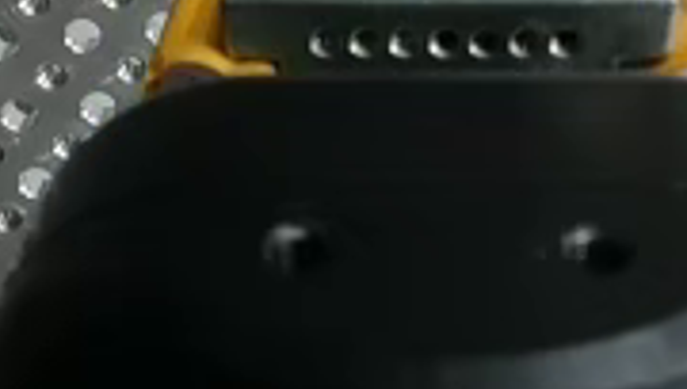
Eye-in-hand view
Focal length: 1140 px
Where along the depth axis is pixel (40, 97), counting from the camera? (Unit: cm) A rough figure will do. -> 30cm or so.
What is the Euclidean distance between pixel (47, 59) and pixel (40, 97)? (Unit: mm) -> Somewhere around 11mm.
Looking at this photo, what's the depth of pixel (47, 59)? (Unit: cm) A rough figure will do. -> 30cm or so.
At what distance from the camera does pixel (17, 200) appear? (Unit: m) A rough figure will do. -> I'd say 0.32m.
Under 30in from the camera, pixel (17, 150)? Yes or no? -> yes
